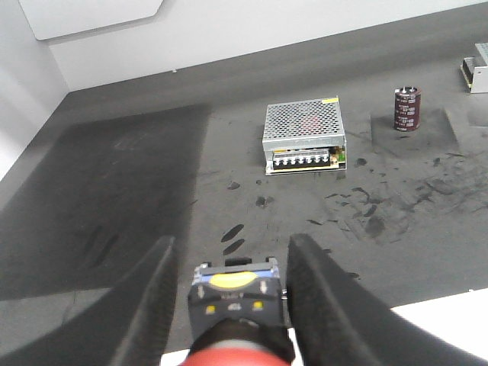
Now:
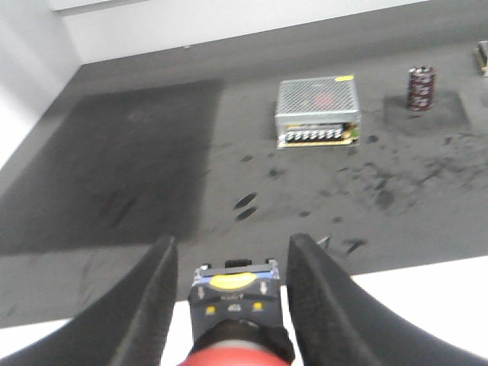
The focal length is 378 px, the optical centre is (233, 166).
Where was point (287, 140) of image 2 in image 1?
[274, 166]
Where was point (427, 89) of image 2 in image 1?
[413, 110]
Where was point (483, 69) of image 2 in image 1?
[470, 85]
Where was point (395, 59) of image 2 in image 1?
[381, 78]
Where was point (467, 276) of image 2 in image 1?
[463, 311]
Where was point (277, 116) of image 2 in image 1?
[264, 141]
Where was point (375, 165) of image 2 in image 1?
[364, 189]
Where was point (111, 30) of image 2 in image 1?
[97, 58]
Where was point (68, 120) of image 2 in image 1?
[52, 151]
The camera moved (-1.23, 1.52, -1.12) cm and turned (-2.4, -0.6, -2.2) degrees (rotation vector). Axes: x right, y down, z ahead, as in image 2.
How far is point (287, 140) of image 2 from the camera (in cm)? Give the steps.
Same point in image 1: (274, 166)
Lens distortion: small
Corrected for the turn = (274, 166) rotated by (2.4, 0.6, 2.2) degrees = (278, 152)
Shift in y = 152 - 140 = 12 px
Pixels from centre = 152 - 166 = -14 px
Depth = (focal length * move down - pixels from centre * move ahead) / shift = (378 * 1.52 - (-14) * (-1.12)) / 12 = (574.56 - 15.68) / 12 = 558.88 / 12 = 46.6 cm
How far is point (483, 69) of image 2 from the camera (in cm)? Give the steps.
Same point in image 1: (470, 85)
Lens distortion: small
Corrected for the turn = (470, 85) rotated by (2.4, 0.6, 2.2) degrees = (481, 77)
Shift in y = 77 - 69 = 8 px, too small to triangulate
Depth ≈ 54.8 cm
